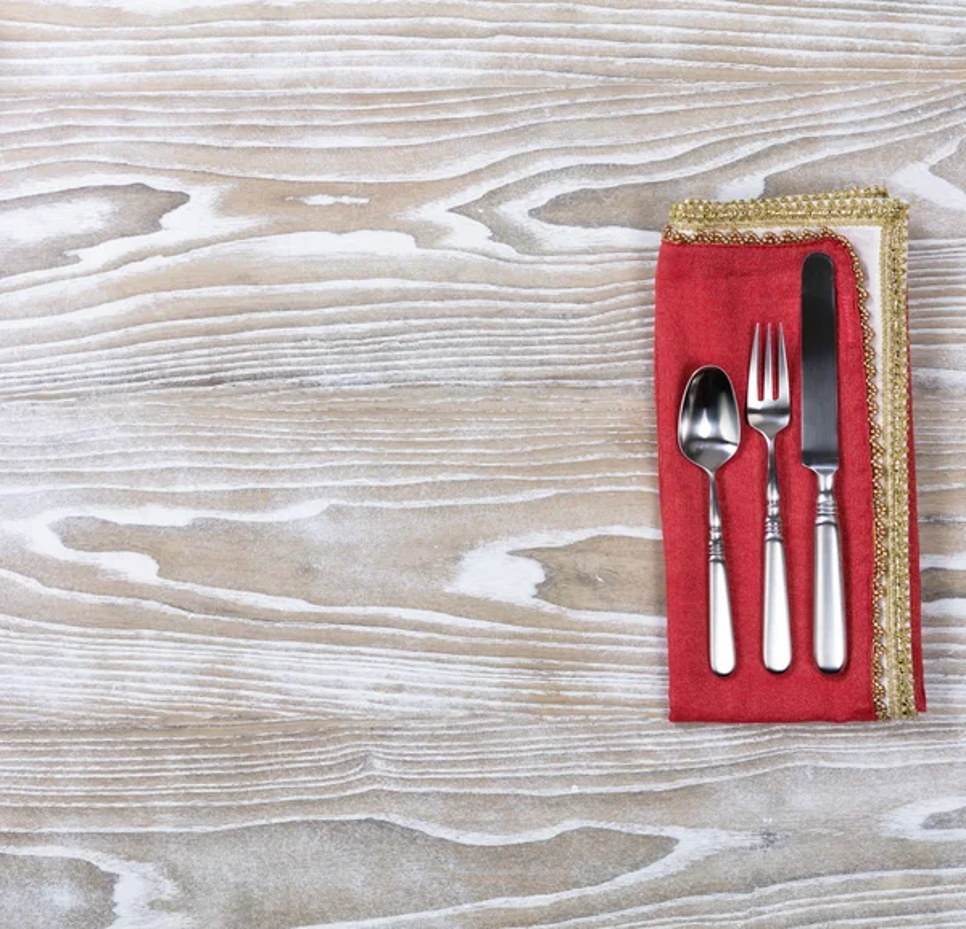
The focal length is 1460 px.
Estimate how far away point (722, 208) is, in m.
0.775
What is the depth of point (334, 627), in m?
0.797
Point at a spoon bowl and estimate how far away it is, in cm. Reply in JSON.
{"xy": [709, 419], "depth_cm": 76.6}
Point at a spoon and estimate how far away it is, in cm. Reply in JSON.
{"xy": [710, 454], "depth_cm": 76.7}
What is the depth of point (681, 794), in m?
0.790
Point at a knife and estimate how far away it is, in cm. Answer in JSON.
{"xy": [821, 451], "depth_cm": 75.9}
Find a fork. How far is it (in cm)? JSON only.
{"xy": [775, 562], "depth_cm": 75.7}
